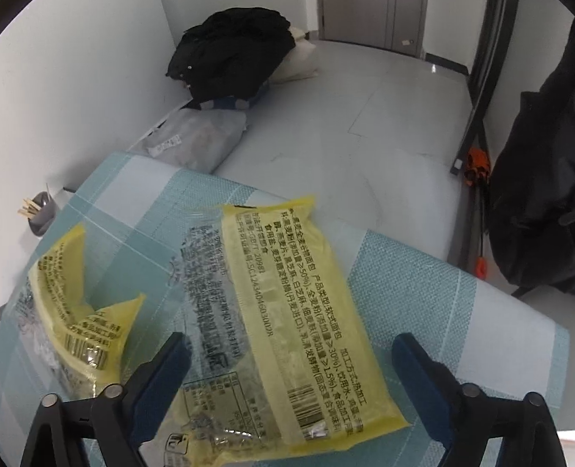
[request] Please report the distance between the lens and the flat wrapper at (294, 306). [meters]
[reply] It's about 0.105 meters away.
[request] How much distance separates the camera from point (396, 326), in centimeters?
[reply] Around 11.1 centimeters.
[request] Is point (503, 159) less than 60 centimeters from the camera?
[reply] Yes.
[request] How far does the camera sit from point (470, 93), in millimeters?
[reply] About 1174 millimeters from the camera.
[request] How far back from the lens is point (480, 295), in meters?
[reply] Roughly 0.112 meters.
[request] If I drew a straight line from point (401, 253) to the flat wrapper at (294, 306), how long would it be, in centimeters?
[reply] Estimated: 6.8 centimeters.
